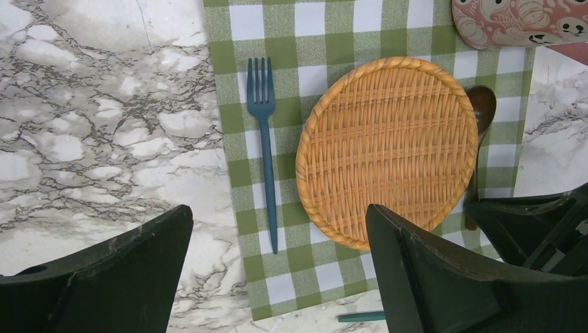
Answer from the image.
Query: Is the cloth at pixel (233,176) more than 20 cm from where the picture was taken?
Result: yes
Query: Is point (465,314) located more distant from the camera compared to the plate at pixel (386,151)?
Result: no
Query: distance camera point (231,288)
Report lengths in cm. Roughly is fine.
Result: Around 30 cm.
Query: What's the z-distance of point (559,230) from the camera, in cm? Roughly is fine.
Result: It's about 23 cm away.
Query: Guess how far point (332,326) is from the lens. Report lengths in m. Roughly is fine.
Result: About 0.35 m from the camera.
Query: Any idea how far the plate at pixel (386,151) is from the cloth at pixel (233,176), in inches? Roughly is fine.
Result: 6 in
